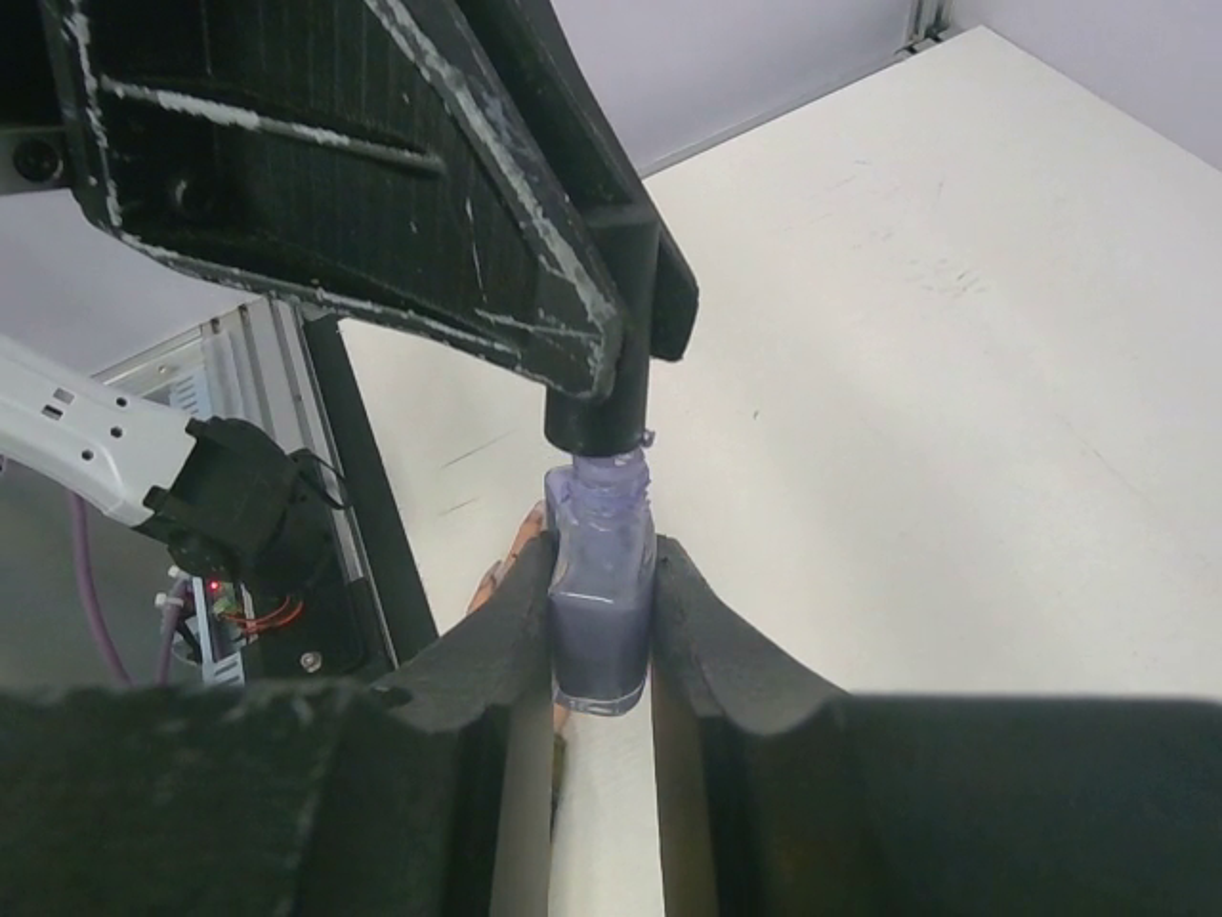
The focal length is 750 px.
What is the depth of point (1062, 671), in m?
0.42
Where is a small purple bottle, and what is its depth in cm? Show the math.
Location: (602, 595)
Opposite edges: (598, 456), (606, 714)
Size in pixels = sqrt((606 - 598)**2 + (714 - 456)**2) = 258 px
True size ~ 4.4 cm
Distance from the camera = focal length * true size / size in pixels = 750 * 4.4 / 258 = 12.8 cm
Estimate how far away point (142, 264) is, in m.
0.66
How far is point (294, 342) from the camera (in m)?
0.68
